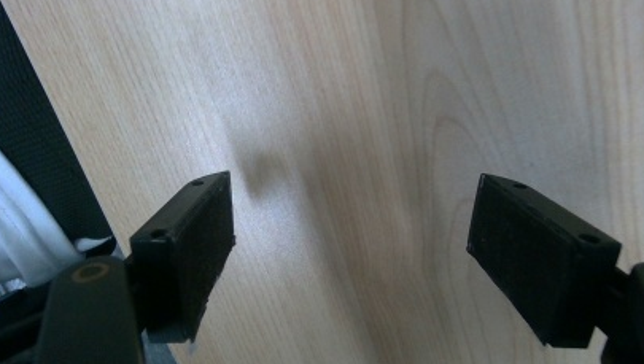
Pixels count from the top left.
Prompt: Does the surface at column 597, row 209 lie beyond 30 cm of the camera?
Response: No

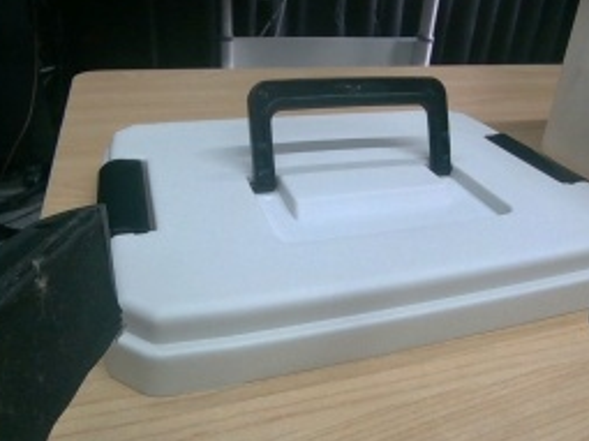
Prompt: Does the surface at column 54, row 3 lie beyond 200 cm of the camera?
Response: No

